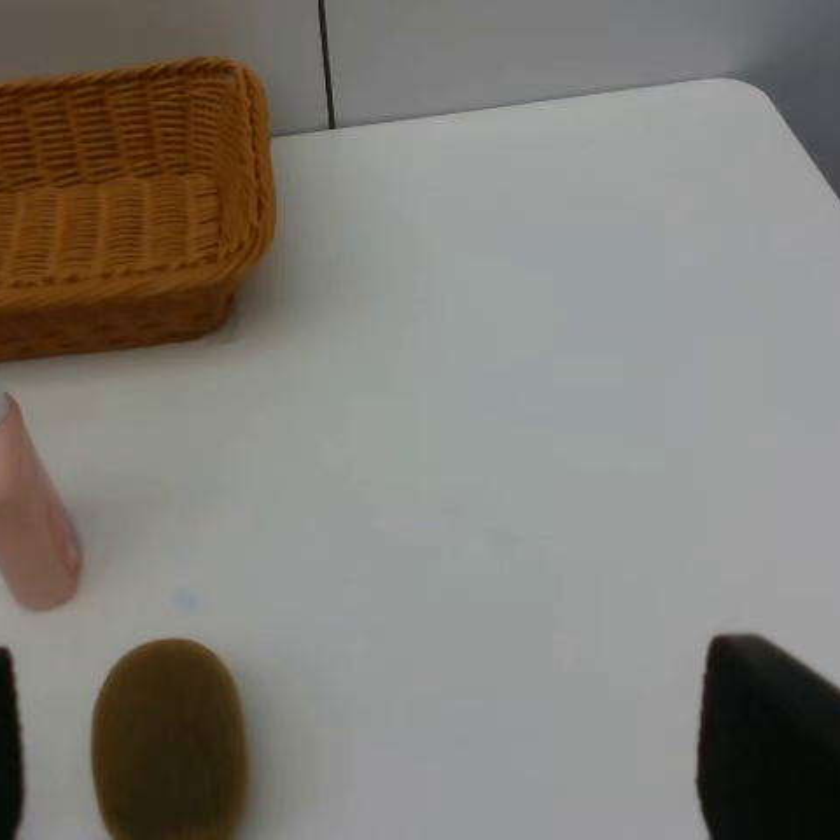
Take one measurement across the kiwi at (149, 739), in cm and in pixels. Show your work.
Actual size ~ 5.4 cm
Endpoints: (91, 739), (247, 739)
Size in the image = 247 - 91 = 156 px
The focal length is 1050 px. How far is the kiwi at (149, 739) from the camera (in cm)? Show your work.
Distance = focal length * actual size / size in the image = 1050 * 5.4 / 156 = 36.3 cm
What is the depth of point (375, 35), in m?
0.618
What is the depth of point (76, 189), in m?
0.636
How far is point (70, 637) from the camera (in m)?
0.434
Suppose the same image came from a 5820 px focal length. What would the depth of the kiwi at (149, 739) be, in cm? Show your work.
Distance = focal length * actual size / size in the image = 5820 * 5.4 / 156 = 201.5 cm
